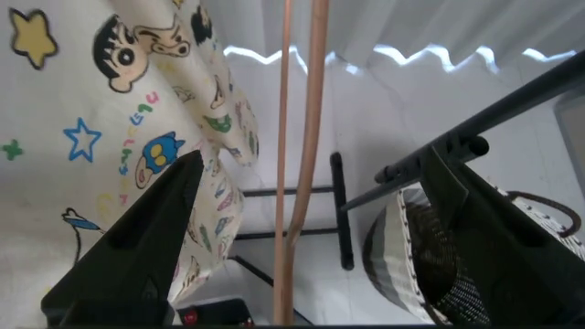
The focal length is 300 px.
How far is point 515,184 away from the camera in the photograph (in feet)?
3.609

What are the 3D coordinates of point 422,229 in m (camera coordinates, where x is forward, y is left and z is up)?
(0.942, -0.426, -0.213)

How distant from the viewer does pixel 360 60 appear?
1113 millimetres

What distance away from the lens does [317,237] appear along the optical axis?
1004 mm

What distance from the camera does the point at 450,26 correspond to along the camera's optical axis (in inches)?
41.01

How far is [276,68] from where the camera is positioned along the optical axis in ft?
3.724

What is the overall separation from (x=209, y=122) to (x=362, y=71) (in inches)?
35.43

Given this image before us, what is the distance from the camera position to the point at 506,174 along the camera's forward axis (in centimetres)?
110.3

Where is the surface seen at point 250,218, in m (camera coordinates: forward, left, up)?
(1.007, 0.132, -0.189)

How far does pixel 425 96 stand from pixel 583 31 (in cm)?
62.4

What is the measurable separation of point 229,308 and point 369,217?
552mm

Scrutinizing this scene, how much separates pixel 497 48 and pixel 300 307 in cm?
123.6

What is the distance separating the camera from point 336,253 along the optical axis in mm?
997

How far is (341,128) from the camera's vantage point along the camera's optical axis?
1.096 meters

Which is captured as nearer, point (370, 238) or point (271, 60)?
point (370, 238)

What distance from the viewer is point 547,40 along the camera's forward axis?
1138 millimetres

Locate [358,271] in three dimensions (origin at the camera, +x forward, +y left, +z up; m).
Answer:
(0.986, -0.231, -0.364)

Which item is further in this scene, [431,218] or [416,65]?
[416,65]

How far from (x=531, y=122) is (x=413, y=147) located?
51.1 cm

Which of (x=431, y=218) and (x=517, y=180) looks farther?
(x=517, y=180)

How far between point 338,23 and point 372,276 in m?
0.809
